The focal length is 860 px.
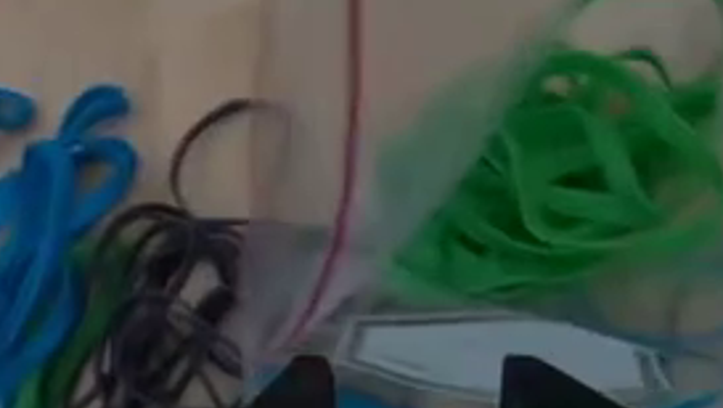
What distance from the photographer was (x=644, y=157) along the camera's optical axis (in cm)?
23.1

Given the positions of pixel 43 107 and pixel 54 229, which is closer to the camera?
pixel 54 229

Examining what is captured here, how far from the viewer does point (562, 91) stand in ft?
0.789

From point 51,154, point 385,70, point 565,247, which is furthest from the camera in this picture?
point 385,70

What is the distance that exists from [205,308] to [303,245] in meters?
0.034

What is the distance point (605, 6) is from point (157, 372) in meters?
0.168

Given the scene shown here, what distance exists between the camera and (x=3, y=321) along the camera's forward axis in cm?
24.0

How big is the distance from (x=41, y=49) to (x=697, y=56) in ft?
0.689

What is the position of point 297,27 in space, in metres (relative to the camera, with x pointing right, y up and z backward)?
(-0.020, 0.056, -0.276)

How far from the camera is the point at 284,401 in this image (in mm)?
89

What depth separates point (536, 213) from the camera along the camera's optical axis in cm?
22.2

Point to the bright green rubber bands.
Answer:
(583, 170)

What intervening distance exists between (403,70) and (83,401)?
0.135m

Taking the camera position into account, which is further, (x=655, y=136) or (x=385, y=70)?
(x=385, y=70)

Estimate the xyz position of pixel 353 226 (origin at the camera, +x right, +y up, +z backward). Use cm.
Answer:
(-0.2, -0.7, -25.0)

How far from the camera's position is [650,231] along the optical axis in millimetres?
225

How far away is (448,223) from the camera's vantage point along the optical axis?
23.7 centimetres

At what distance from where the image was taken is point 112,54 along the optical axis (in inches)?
11.25
